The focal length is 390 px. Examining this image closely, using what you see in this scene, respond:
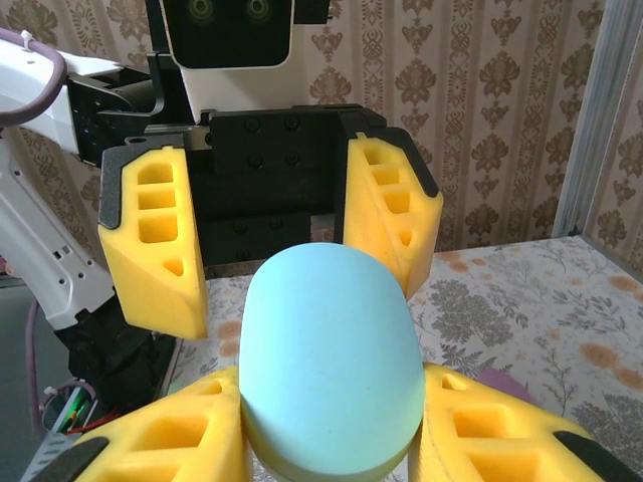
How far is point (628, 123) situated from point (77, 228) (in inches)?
38.74

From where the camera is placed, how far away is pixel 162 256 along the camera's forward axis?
10.8 centimetres

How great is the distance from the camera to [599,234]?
0.74m

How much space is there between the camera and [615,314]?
0.55 m

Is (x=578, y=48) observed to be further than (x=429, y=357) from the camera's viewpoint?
Yes

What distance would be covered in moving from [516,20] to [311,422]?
0.73 m

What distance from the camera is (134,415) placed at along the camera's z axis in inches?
2.75

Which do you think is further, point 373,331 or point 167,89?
point 167,89

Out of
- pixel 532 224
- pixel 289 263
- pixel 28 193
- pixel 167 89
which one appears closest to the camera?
pixel 289 263

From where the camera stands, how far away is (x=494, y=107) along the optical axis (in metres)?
0.68

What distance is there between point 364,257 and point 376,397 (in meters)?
0.04

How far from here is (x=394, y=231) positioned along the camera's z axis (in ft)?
0.40

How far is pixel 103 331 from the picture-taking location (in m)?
0.41

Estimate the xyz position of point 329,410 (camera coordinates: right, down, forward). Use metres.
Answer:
(0.001, 0.032, 0.074)

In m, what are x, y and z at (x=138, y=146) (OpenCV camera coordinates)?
(-0.065, -0.033, 0.136)

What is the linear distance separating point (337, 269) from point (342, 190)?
0.223 ft

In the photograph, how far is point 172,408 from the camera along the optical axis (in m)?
0.07

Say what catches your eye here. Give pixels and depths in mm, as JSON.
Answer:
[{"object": "charging case", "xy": [332, 362], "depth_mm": 79}]
